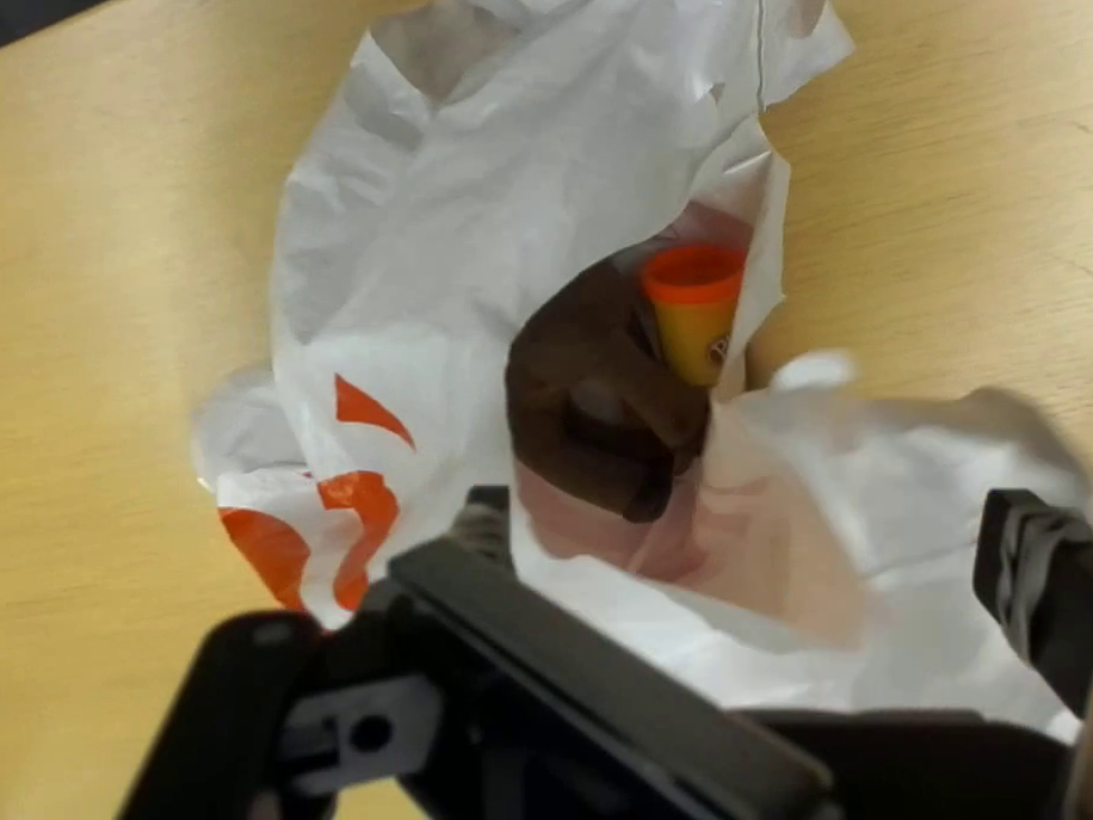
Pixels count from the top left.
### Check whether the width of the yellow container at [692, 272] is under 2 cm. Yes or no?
No

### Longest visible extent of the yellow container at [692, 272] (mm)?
58 mm

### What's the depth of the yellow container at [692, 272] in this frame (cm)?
39.0 cm

